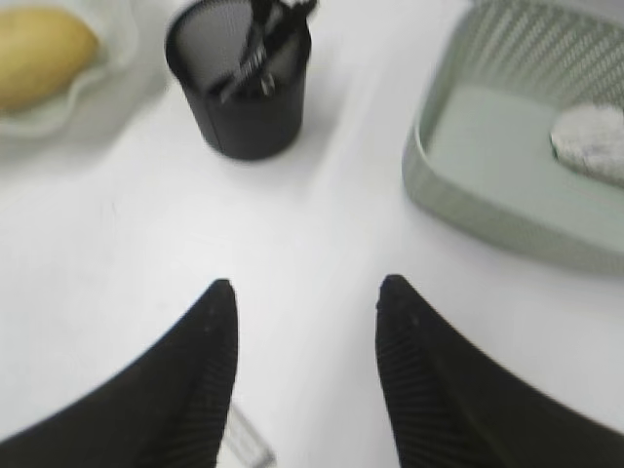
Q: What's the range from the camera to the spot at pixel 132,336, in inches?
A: It's roughly 12.4 inches from the lens.
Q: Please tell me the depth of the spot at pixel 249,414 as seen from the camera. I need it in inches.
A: Depth: 12.2 inches.
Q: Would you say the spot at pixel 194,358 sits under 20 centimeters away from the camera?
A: Yes.
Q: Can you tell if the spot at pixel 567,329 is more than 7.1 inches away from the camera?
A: Yes.
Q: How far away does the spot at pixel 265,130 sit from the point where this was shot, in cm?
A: Around 30.4 centimeters.
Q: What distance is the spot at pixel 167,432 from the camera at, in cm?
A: Estimated at 6.5 centimeters.
